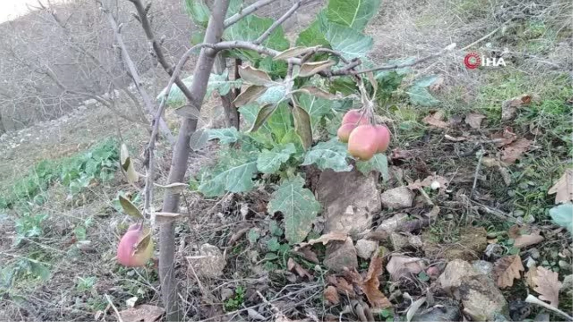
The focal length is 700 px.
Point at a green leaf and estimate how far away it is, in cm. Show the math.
Position in the image: (295, 208)
Endpoints: (290, 179), (301, 241)
Apparent size = √((301 − 290)² + (241 − 179)²) = 63 px
Physical size ≈ 13.0 cm
Depth = focal length × physical size / apparent size = 700 × 13.0 / 63 = 144.4 cm
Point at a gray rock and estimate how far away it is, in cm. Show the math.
Position in the image: (348, 200)
Endpoints: (335, 171), (361, 232)
Apparent size = √((361 − 335)² + (232 − 171)²) = 66 px
Physical size ≈ 14.0 cm
Depth = focal length × physical size / apparent size = 700 × 14.0 / 66 = 148.5 cm
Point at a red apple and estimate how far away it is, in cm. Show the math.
Position in the image: (130, 247)
Endpoints: (132, 266), (136, 223)
Apparent size = √((136 − 132)² + (266 − 223)²) = 43 px
Physical size ≈ 6.0 cm
Depth = focal length × physical size / apparent size = 700 × 6.0 / 43 = 97.7 cm
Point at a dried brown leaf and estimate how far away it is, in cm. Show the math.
Position in the image: (375, 285)
Endpoints: (372, 258), (377, 308)
Apparent size = √((377 − 372)² + (308 − 258)²) = 50 px
Physical size ≈ 9.3 cm
Depth = focal length × physical size / apparent size = 700 × 9.3 / 50 = 130.2 cm
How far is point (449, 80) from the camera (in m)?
1.985
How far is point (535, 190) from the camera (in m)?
1.449
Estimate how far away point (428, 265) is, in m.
1.346
